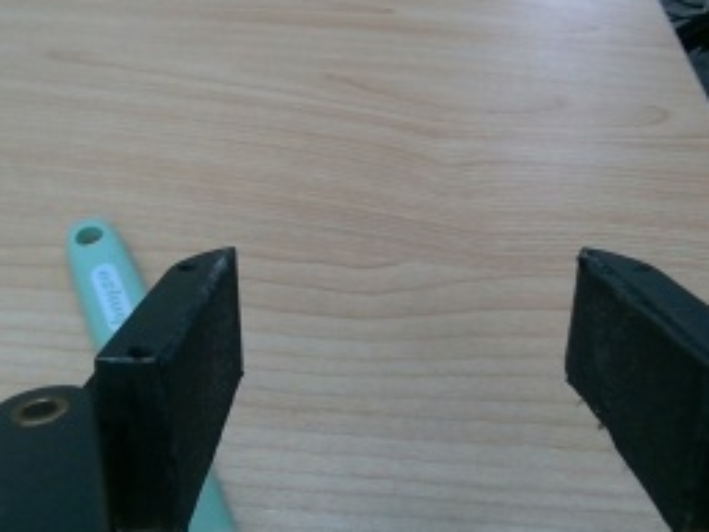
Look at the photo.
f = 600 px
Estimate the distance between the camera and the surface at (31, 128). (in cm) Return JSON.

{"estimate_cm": 22}

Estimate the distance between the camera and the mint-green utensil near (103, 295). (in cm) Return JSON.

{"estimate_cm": 17}

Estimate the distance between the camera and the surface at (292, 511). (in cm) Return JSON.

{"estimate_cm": 14}

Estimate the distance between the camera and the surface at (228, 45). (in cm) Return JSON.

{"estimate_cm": 26}

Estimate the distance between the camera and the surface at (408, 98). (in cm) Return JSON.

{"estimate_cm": 24}

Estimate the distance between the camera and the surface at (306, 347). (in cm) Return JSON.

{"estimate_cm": 17}

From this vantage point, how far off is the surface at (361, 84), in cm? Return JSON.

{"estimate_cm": 25}

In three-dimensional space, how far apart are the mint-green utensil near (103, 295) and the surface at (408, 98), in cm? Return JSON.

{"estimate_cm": 14}

